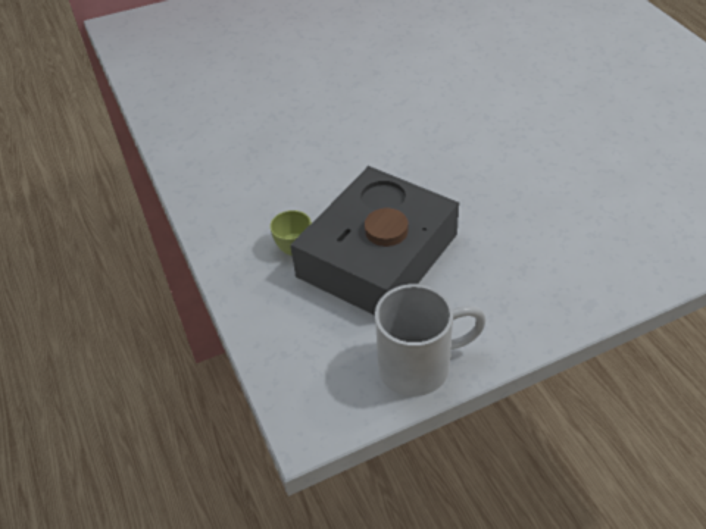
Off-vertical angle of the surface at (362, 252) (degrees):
90
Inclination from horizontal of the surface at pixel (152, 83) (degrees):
0
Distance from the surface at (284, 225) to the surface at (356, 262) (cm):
12.8
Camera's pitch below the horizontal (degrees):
48
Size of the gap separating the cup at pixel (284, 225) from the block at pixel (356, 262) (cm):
0.6
